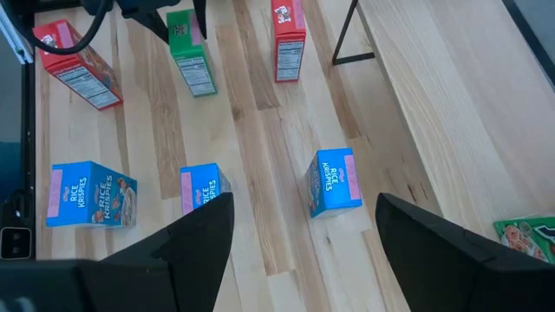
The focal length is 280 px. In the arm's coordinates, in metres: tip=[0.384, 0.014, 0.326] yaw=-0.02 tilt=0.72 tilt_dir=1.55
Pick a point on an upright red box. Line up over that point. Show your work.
Upright red box: pixel (288, 31)
Where the gripper would land: (286, 247)
Offset right in the picture ≈ -0.002 m
Offset up in the picture ≈ 0.278 m
Picture right, in the arm's axes = (cos(yaw), sin(yaw)) = (cos(-0.02), sin(-0.02)) = (1.000, -0.020)
Picture up, in the arm's axes = (-sin(yaw), cos(yaw)) = (0.020, 1.000)
Move = offset right × picture right + offset up × picture up = -0.002 × (1.000, -0.020) + 0.278 × (0.020, 1.000) = (0.004, 0.278) m
Target = tip + move = (0.384, 0.014) + (0.004, 0.278) = (0.388, 0.292) m
Distance to move = √(0.004² + 0.278²) = 0.278 m
Lined up to begin with (within 0.02 m)? 0.278 ≥ 0.02, so no
